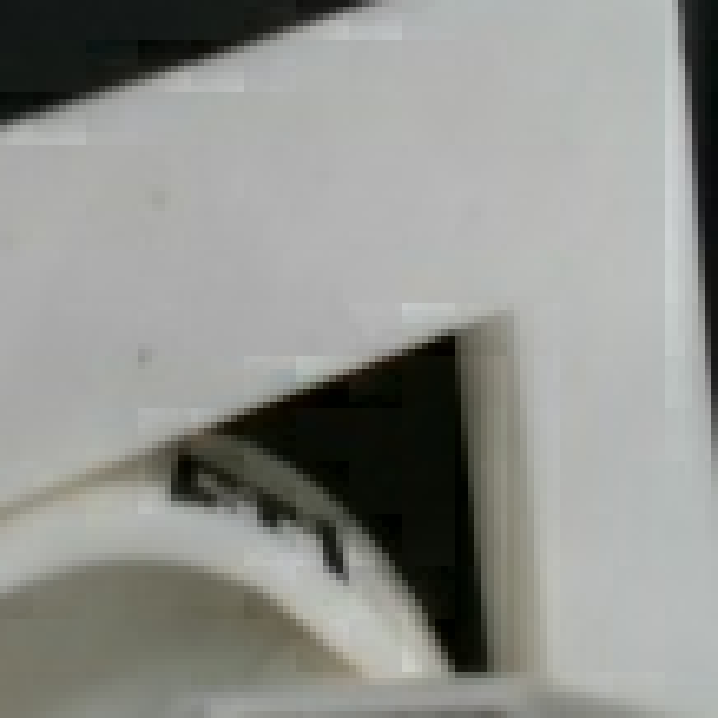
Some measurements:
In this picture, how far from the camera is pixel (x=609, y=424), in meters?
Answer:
0.112
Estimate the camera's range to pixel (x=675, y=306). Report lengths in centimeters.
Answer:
11.3
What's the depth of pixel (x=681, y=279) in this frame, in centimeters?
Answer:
11.3
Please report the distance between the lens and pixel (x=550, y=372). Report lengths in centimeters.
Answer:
11.1
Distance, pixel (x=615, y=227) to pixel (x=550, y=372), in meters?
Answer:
0.011
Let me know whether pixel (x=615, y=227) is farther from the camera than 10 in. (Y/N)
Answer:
N
